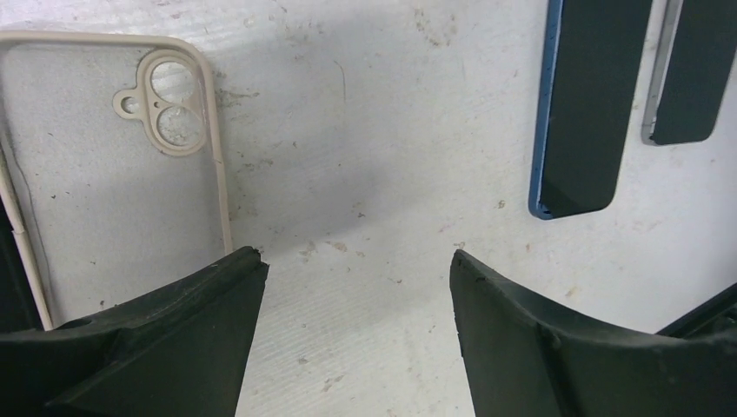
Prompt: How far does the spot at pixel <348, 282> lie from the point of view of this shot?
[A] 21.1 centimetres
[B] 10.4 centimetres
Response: [A] 21.1 centimetres

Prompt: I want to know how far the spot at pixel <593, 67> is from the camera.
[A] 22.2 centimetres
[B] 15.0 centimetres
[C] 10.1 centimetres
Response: [A] 22.2 centimetres

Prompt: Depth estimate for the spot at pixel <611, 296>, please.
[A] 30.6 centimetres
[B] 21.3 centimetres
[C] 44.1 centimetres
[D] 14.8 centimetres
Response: [A] 30.6 centimetres

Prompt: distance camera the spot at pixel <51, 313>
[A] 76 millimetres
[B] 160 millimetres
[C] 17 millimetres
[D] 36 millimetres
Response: [B] 160 millimetres

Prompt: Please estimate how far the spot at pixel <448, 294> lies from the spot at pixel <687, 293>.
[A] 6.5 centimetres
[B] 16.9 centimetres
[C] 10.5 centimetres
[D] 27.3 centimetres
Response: [D] 27.3 centimetres

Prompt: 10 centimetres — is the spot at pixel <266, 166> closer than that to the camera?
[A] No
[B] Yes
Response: [A] No

